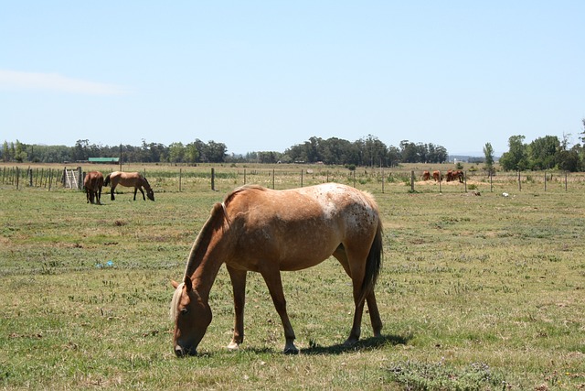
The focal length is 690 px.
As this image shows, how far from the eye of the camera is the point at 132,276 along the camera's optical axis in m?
14.6

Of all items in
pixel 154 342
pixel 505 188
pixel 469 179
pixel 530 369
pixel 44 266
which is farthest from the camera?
pixel 469 179

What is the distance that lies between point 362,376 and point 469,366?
114 centimetres

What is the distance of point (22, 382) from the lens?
267 inches

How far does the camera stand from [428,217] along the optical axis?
28750 mm

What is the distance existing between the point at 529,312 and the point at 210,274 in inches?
214

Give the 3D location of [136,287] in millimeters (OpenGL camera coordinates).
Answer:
(-3034, -1779, -13391)

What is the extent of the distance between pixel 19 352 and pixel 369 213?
189 inches

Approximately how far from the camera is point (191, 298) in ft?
26.1

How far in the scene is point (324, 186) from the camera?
9.69m

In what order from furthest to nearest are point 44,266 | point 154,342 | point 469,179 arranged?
point 469,179 → point 44,266 → point 154,342

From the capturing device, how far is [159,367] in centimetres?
725

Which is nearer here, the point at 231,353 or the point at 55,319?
the point at 231,353

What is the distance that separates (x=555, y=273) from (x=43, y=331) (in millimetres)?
10810

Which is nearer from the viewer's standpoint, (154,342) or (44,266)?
(154,342)

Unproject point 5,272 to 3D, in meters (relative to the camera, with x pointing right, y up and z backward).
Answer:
(-6.25, -1.67, -14.96)

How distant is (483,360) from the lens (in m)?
7.58

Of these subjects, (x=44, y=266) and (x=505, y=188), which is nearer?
(x=44, y=266)

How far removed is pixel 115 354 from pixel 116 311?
10.0ft

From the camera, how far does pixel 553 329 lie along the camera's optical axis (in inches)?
373

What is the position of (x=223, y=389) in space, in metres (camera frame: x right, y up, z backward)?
(-0.65, -1.81, -6.43)

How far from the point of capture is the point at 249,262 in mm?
8578

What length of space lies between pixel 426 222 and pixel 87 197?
56.5 ft
